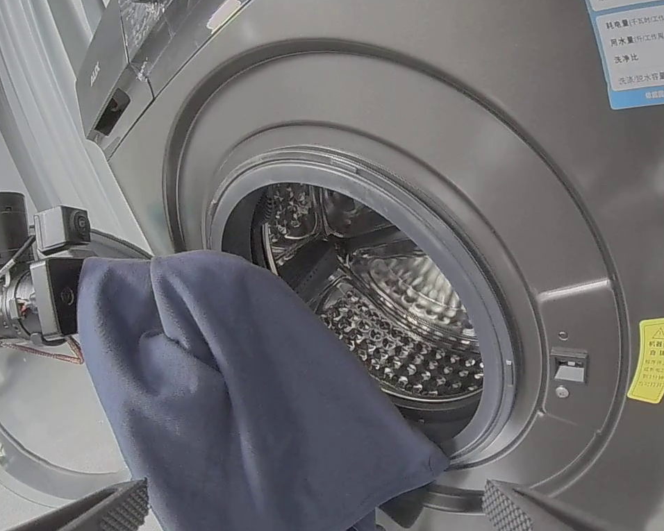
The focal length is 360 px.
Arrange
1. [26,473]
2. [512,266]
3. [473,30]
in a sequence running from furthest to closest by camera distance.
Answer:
[26,473] > [512,266] > [473,30]

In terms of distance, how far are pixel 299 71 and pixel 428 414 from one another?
14.23 inches

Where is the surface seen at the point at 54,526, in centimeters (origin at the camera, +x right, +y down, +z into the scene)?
(-5.9, 5.4, 5.1)

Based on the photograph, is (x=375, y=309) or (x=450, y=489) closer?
(x=450, y=489)

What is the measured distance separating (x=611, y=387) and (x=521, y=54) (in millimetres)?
180

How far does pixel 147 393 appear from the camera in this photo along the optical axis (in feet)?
0.58

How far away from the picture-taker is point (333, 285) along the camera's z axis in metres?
0.67

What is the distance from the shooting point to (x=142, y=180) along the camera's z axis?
392 millimetres

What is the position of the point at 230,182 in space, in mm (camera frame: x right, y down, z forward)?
(-84, -71, 294)

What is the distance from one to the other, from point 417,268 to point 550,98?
1.569 feet

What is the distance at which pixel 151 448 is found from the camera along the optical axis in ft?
0.56

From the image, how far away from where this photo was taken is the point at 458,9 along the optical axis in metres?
0.14

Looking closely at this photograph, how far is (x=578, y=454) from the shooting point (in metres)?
0.20

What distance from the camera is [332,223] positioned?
677 mm

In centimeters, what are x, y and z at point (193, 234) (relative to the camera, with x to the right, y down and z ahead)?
(-15.8, -3.8, 39.6)

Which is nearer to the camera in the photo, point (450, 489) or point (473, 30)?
point (473, 30)

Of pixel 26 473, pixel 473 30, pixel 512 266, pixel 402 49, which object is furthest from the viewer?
pixel 26 473

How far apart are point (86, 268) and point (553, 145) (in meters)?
0.26

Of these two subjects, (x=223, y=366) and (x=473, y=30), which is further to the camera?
(x=223, y=366)

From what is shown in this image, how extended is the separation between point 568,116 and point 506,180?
0.04m

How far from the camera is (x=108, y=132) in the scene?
1.291 ft

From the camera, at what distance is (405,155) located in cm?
20.0

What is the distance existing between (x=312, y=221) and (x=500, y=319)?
49.8 centimetres
